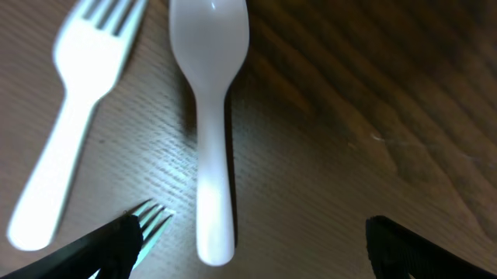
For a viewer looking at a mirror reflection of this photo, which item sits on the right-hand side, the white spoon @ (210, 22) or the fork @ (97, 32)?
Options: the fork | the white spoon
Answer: the fork
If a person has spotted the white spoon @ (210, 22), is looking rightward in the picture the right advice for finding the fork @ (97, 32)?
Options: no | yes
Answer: no
